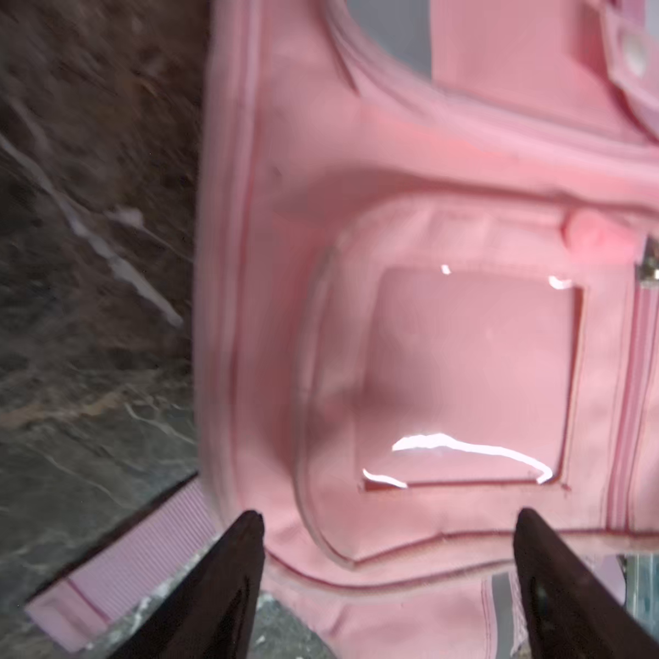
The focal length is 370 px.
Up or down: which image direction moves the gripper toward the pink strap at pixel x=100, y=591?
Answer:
Down.
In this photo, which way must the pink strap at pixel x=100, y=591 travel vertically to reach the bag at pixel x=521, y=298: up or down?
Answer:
Up.
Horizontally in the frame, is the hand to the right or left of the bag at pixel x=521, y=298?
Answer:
Left.
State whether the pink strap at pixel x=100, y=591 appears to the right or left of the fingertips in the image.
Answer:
Left.
